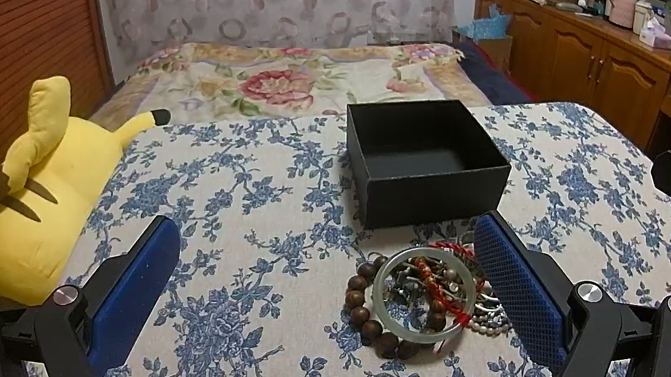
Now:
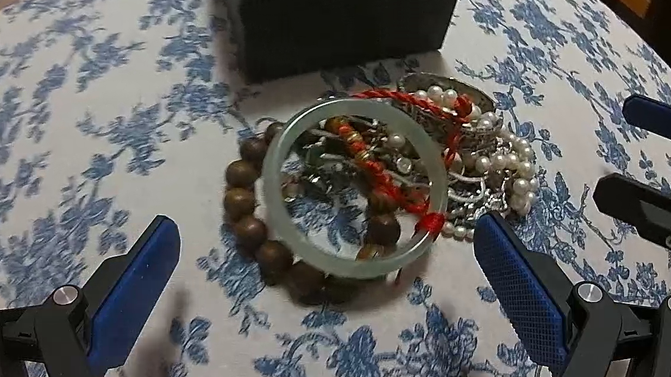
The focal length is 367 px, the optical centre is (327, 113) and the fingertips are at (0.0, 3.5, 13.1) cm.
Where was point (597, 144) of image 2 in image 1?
[600, 279]
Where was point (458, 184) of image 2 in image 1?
[486, 301]
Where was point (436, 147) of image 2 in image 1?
[473, 278]
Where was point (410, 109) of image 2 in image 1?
[462, 255]
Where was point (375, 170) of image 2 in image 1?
[436, 288]
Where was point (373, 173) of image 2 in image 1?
[435, 290]
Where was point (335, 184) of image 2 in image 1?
[412, 295]
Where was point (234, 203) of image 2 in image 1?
[352, 298]
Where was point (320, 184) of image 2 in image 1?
[403, 294]
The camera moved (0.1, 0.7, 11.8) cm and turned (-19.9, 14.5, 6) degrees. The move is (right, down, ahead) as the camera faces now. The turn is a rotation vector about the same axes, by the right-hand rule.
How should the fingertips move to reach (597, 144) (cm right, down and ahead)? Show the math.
Match in image 1: (600, 279)
Lens distortion: too large to triangulate
Estimated depth ≈ 18.9 cm
Right of the camera ≈ 17.4 cm
Down from the camera ≈ 2.0 cm
Offset = (right, down, depth) − fingertips = (17.4, 2.0, 18.9) − (0.0, 3.5, 13.1) = (17.4, -1.5, 5.8) cm
Between the fingers? no
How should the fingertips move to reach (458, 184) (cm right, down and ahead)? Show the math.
Match in image 1: (486, 301)
Lens distortion: too large to triangulate
Estimated depth ≈ 15.9 cm
Right of the camera ≈ 6.0 cm
Down from the camera ≈ 3.2 cm
Offset = (right, down, depth) − fingertips = (6.0, 3.2, 15.9) − (0.0, 3.5, 13.1) = (6.0, -0.3, 2.8) cm
Between the fingers? no
